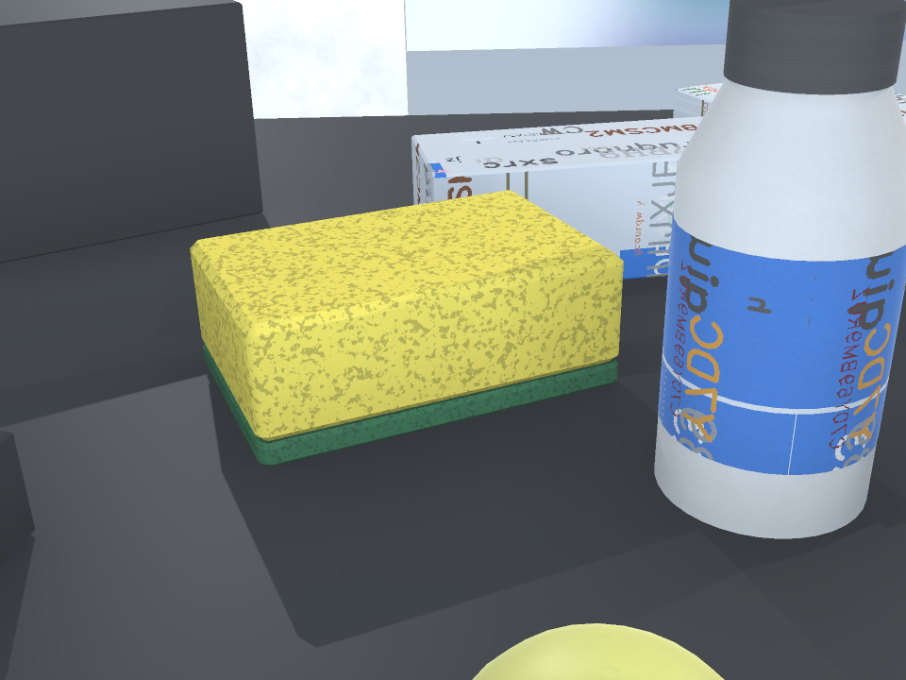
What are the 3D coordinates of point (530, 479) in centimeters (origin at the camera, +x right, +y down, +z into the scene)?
(1.7, 3.0, 23.2)

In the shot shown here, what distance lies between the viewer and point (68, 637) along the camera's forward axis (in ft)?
0.622

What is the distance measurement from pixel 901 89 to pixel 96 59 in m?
3.983

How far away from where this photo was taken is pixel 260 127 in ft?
1.670

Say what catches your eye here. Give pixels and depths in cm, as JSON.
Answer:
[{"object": "sponge", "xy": [403, 320], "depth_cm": 23.7}]

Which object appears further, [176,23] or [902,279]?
[176,23]

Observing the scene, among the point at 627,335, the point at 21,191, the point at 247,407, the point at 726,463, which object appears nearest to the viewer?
the point at 726,463

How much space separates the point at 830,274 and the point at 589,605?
73mm

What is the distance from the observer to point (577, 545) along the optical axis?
211mm

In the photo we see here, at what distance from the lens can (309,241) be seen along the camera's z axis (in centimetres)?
26.9

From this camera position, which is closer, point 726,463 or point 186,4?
point 726,463

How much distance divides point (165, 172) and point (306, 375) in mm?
168

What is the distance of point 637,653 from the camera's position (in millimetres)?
123

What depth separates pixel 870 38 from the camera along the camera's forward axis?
0.581 feet

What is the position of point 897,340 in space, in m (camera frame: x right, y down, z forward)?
(0.121, 0.000, 0.290)

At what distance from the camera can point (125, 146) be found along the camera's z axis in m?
0.361

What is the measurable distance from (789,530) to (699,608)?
0.030 metres

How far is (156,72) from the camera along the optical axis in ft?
1.172
